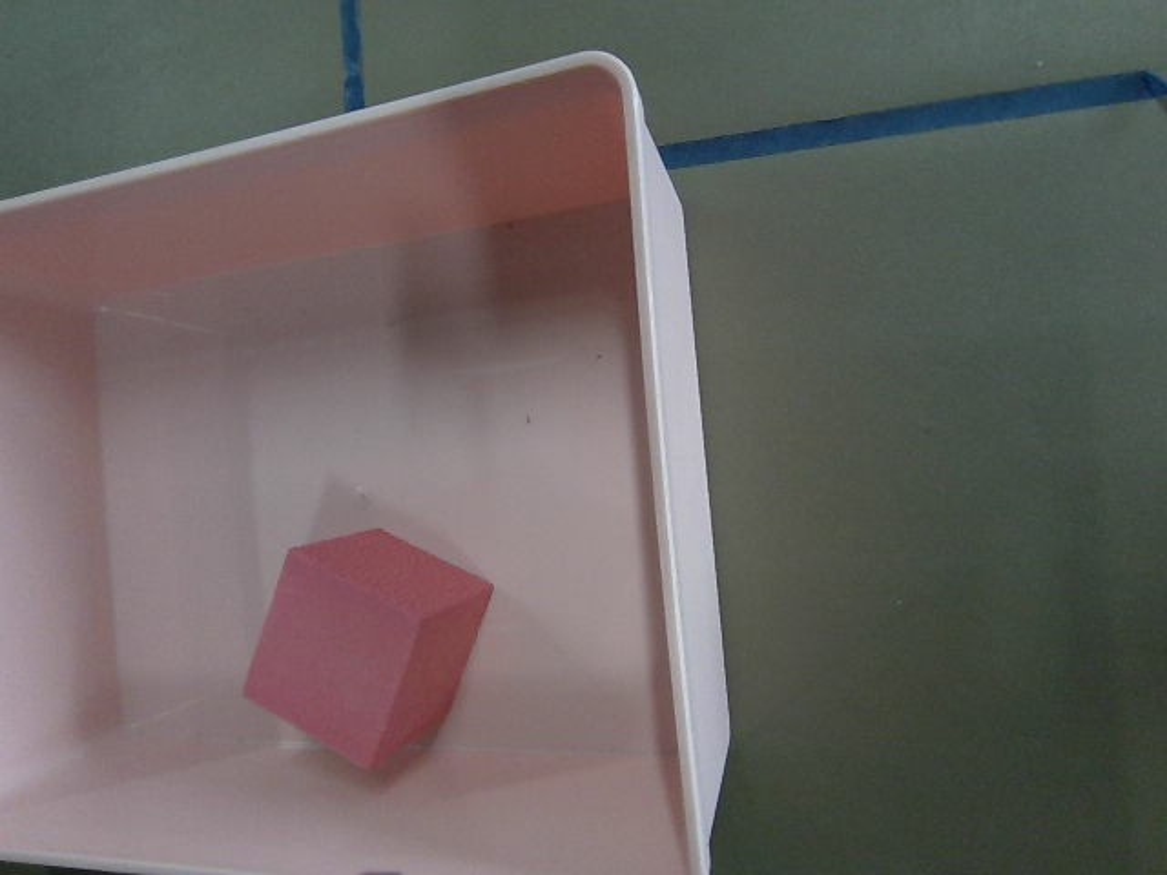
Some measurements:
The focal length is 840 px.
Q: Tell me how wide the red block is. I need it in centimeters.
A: 8.2 centimeters
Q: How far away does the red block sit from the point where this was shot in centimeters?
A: 30.6 centimeters
